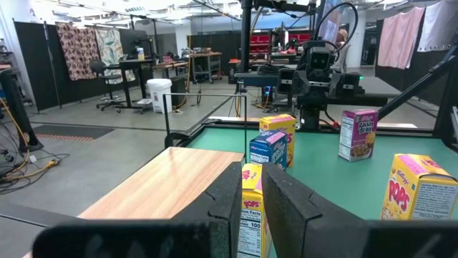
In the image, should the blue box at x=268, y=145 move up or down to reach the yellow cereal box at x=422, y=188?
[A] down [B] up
[A] down
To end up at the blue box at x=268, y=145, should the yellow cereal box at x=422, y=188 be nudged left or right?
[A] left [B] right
[A] left
